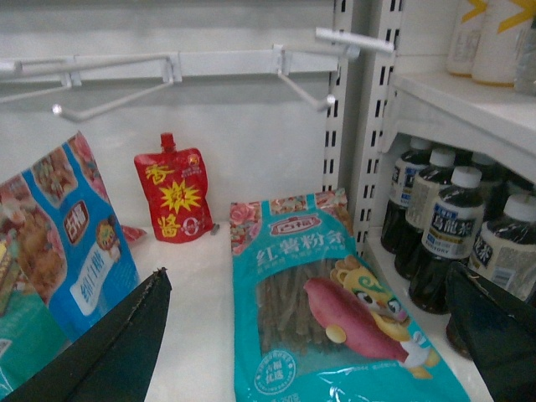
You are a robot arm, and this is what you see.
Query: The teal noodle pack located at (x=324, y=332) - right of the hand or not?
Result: yes
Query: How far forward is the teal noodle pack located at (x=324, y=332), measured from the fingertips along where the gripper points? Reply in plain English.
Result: 154 mm or so.
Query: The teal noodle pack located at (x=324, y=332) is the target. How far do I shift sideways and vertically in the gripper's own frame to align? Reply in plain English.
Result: It's 43 mm right and 210 mm down in the gripper's frame.
